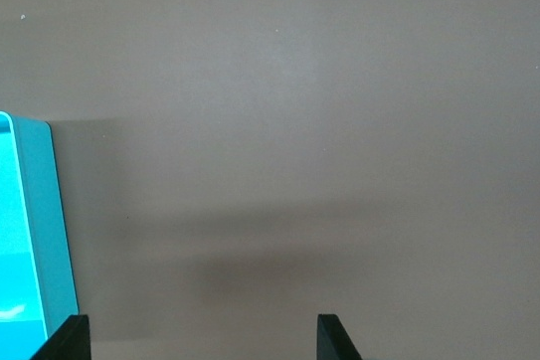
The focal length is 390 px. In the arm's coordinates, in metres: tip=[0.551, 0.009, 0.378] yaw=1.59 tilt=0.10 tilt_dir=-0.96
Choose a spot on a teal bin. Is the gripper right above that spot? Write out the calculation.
Teal bin: at (48, 222)
Where the gripper would land: (245, 181)
Offset right in the picture ≈ -0.262 m
Offset up in the picture ≈ -0.045 m
Picture right, in the arm's axes = (cos(yaw), sin(yaw)) = (cos(1.59), sin(1.59)) = (-0.019, 1.000)
Picture up, in the arm's axes = (-sin(yaw), cos(yaw)) = (-1.000, -0.019)
Move = offset right × picture right + offset up × picture up = -0.262 × (-0.019, 1.000) + (-0.045) × (-1.000, -0.019) = (0.050, -0.261) m
Target = tip + move = (0.551, 0.009) + (0.050, -0.261) = (0.601, -0.252) m
Length of the move = √(0.050² + (-0.261)²) = 0.266 m
Lined up (within 0.02 m)? 0.266 ≥ 0.02, so no
